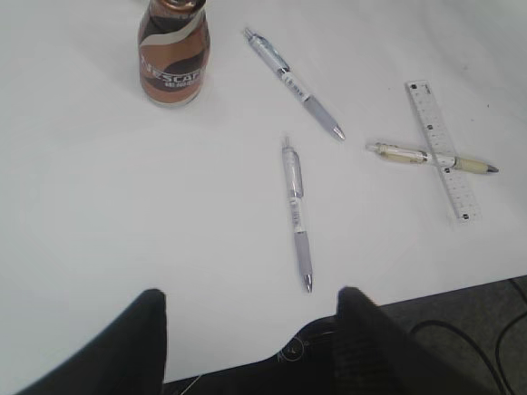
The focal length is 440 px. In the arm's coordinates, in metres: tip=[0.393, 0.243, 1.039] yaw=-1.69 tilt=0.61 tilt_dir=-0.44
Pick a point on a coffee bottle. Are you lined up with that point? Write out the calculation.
Coffee bottle: at (173, 33)
Spot straight below the gripper: (179, 302)
Error right in the picture ≈ -0.017 m
Error up in the picture ≈ 0.187 m
Picture right, in the arm's axes = (cos(yaw), sin(yaw)) = (cos(-1.69), sin(-1.69)) = (-0.119, -0.993)
Picture up, in the arm's axes = (-sin(yaw), cos(yaw)) = (0.993, -0.119)
Move = error right × picture right + error up × picture up = -0.017 × (-0.119, -0.993) + 0.187 × (0.993, -0.119) = (0.188, -0.005) m
Goal = tip + move = (0.393, 0.243) + (0.188, -0.005) = (0.581, 0.238) m
Length of the move = √(0.188² + (-0.005)²) = 0.188 m
Lined up (within 0.02 m)? 0.188 ≥ 0.02, so no
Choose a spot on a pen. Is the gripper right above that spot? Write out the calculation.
Pen: at (259, 44)
Spot straight below the gripper: (179, 302)
Error right in the picture ≈ 0.072 m
Error up in the picture ≈ 0.252 m
Picture right, in the arm's axes = (cos(yaw), sin(yaw)) = (cos(-1.69), sin(-1.69)) = (-0.119, -0.993)
Picture up, in the arm's axes = (-sin(yaw), cos(yaw)) = (0.993, -0.119)
Move = error right × picture right + error up × picture up = 0.072 × (-0.119, -0.993) + 0.252 × (0.993, -0.119) = (0.242, -0.101) m
Goal = tip + move = (0.393, 0.243) + (0.242, -0.101) = (0.635, 0.142) m
Length of the move = √(0.242² + (-0.101)²) = 0.262 m
Lined up (within 0.02 m)? 0.262 ≥ 0.02, so no
